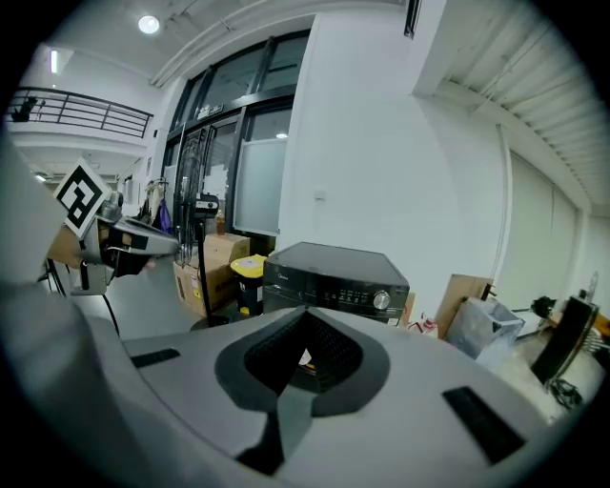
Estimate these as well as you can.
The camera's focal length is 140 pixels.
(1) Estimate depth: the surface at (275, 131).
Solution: About 170.4 centimetres
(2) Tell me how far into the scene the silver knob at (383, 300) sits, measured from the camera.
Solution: About 45.4 centimetres
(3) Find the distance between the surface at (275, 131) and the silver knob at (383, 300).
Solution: About 223.7 centimetres
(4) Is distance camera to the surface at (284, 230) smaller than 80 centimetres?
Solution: No
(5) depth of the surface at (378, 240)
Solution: About 115.7 centimetres
